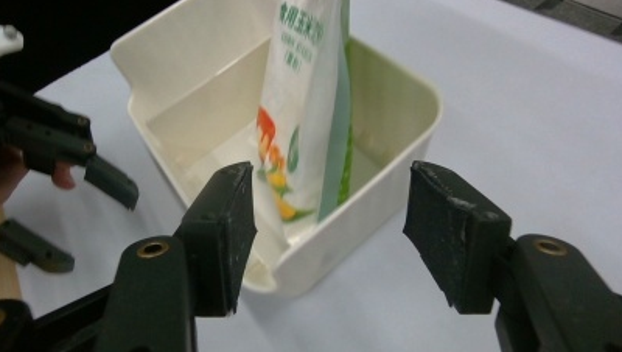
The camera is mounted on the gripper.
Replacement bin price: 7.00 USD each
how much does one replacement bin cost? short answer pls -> 7.00 USD
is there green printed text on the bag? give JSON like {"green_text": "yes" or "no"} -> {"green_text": "yes"}
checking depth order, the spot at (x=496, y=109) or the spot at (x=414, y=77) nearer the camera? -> spot at (x=414, y=77)
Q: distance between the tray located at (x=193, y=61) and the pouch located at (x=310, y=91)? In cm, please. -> 18.8
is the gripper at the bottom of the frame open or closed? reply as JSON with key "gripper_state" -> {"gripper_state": "open"}
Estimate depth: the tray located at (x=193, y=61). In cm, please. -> 30.8
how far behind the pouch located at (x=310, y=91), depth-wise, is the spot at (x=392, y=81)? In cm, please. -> 3.2
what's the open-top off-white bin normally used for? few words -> holding or sorting items
